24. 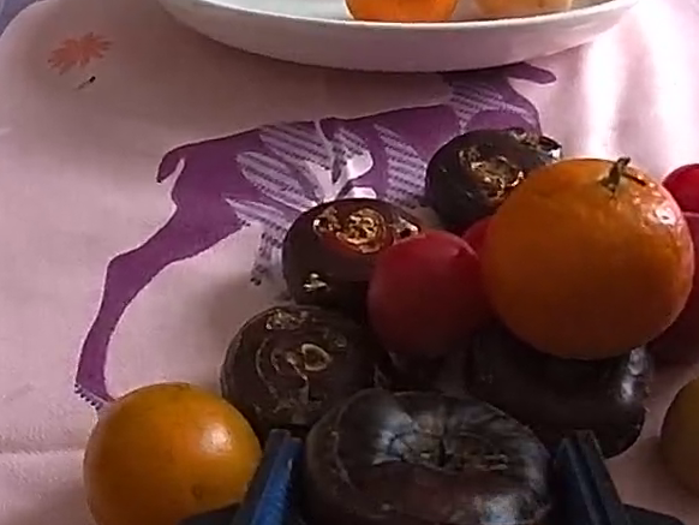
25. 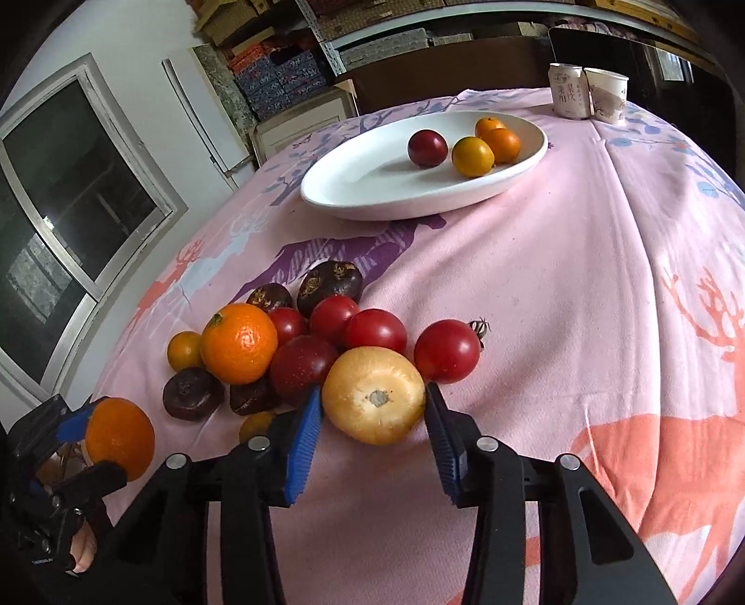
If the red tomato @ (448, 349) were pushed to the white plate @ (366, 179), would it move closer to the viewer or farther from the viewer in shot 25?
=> Farther.
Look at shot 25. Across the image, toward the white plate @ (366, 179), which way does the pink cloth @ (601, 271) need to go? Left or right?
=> Left.
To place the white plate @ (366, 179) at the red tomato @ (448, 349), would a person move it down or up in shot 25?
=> Down.
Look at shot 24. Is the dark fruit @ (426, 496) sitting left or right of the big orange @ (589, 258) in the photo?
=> Left.
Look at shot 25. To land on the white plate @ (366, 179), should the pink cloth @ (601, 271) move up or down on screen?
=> Up.
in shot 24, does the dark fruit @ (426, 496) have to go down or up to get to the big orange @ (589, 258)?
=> Up.
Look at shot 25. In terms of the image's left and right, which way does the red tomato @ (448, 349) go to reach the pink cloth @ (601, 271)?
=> Right.
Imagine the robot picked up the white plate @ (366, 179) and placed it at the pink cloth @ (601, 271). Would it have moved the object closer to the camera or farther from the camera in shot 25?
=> Closer.
